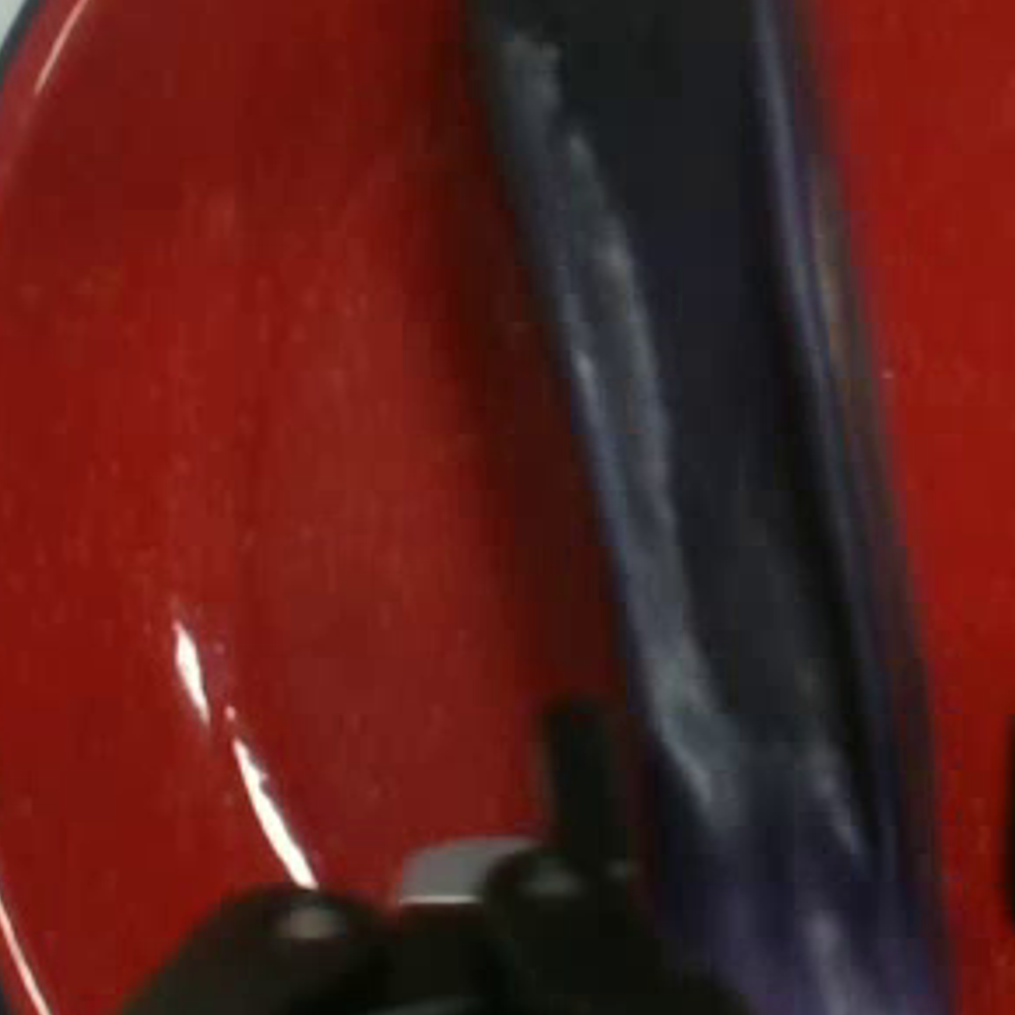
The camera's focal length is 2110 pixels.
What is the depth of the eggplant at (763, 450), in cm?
23.5
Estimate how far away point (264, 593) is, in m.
0.25
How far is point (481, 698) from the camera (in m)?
0.24
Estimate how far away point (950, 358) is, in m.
0.24
